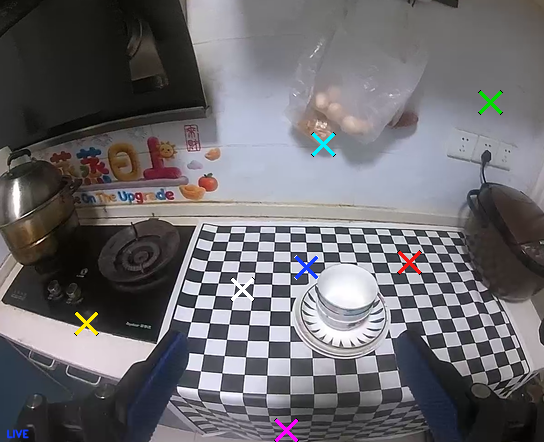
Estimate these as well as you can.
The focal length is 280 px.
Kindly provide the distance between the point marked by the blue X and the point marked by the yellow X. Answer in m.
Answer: ~0.590m
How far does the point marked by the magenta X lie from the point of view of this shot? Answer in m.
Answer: ~0.530m
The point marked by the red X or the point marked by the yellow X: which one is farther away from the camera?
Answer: the point marked by the red X
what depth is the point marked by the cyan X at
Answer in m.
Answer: ~0.740m
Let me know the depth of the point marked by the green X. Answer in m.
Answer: ~0.566m
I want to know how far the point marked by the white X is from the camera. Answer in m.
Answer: ~0.655m
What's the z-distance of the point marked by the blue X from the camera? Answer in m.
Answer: ~0.709m
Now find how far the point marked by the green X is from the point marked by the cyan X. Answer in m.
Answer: ~0.520m
